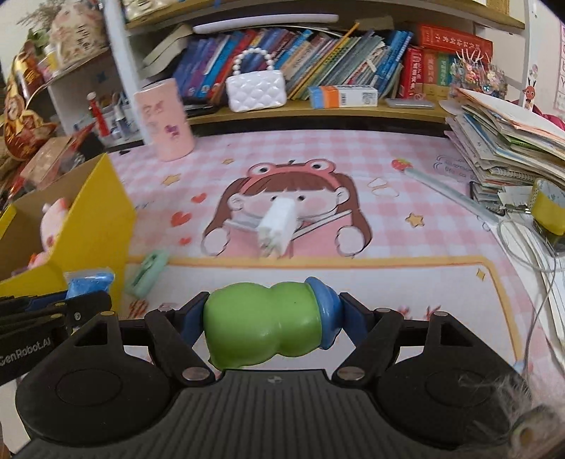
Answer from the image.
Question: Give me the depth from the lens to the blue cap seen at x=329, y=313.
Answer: 116 mm

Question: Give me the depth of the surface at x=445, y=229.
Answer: 295 mm

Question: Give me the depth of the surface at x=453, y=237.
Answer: 283 mm

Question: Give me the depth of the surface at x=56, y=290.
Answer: 176 mm

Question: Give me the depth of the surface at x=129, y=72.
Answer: 485 mm

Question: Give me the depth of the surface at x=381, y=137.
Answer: 491 mm

